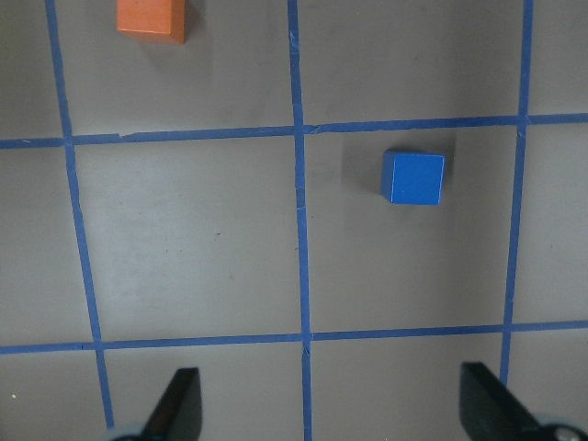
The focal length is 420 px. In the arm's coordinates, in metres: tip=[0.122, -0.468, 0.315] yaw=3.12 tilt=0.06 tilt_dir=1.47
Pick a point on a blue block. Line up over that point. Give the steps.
Blue block: at (411, 175)
Going straight down, the gripper lands at: (308, 229)
Gap right in the picture ≈ 0.099 m
Gap up in the picture ≈ 0.061 m
Picture right, in the arm's axes = (cos(yaw), sin(yaw)) = (cos(3.12), sin(3.12)) = (-1.000, 0.022)
Picture up, in the arm's axes = (-sin(yaw), cos(yaw)) = (-0.022, -1.000)
Move = gap right × picture right + gap up × picture up = 0.099 × (-1.000, 0.022) + 0.061 × (-0.022, -1.000) = (-0.100, -0.059) m
Goal = tip + move = (0.122, -0.468) + (-0.100, -0.059) = (0.022, -0.527) m
Length of the move = √((-0.100)² + (-0.059)²) = 0.116 m
Lined up to begin with (within 0.02 m)? 0.116 ≥ 0.02, so no
